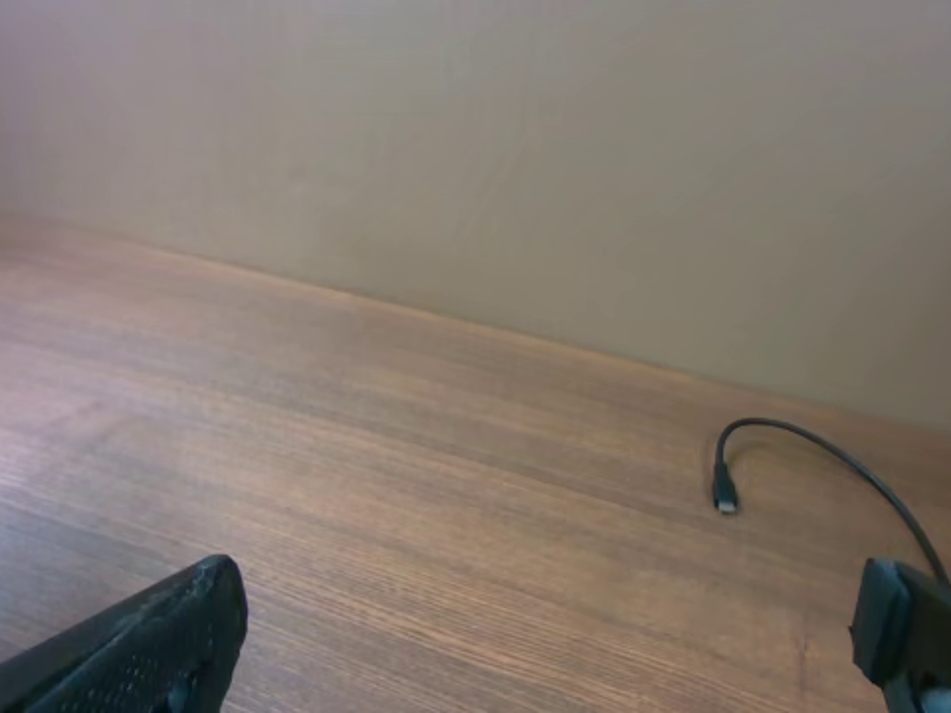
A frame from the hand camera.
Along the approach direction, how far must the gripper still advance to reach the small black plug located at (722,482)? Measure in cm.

about 30.7 cm

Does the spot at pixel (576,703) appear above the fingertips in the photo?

no

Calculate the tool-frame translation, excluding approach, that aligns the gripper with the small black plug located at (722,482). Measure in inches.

right by 4.4 in, down by 7.9 in

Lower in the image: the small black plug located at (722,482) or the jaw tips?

the jaw tips

